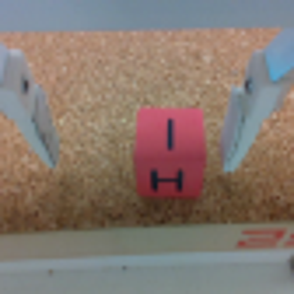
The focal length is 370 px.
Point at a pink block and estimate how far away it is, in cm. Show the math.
Pixel: (169, 155)
Edge pixels: (169, 110), (169, 194)
Size in the image = 194 - 110 = 84 px
True size ≈ 4.4 cm
Distance from the camera = focal length · true size / size in the image = 370 · 4.4 / 84 = 19.4 cm
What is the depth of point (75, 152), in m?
0.223
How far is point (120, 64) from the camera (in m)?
0.269
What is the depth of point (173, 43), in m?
0.281
